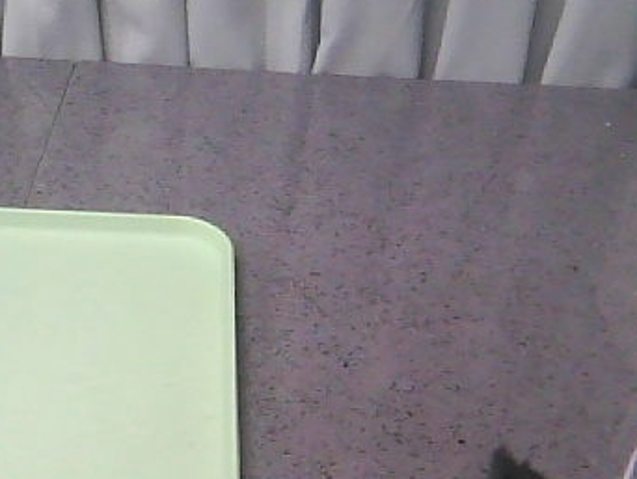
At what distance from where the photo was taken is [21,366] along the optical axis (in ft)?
1.407

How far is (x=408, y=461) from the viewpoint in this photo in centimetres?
41.2

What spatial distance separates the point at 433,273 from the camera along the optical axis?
53.9cm

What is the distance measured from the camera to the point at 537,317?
513 mm

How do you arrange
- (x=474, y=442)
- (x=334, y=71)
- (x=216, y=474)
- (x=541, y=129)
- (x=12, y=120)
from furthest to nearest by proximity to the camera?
1. (x=334, y=71)
2. (x=541, y=129)
3. (x=12, y=120)
4. (x=474, y=442)
5. (x=216, y=474)

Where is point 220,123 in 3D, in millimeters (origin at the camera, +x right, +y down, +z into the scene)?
(-71, -84, 670)

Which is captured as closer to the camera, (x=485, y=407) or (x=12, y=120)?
(x=485, y=407)

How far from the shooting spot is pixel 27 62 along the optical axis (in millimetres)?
727

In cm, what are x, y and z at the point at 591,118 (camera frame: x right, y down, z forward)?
(20.8, -9.2, 73.7)

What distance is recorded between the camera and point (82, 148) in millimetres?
621

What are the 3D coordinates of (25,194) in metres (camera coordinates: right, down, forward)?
(-0.183, -0.028, 0.564)

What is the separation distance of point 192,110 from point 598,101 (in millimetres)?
326

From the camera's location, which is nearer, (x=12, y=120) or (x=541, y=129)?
(x=12, y=120)

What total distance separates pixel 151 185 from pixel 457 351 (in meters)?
0.229

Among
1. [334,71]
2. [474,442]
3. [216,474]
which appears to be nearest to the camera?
[216,474]

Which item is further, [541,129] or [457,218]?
[541,129]

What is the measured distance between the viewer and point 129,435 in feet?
1.316

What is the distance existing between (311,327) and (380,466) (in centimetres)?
10.0

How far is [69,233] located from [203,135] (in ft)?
0.524

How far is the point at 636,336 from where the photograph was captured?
50.8 centimetres

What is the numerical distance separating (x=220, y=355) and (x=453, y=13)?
0.399 metres

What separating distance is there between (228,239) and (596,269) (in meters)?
0.220

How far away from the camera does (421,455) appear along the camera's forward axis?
41.5cm
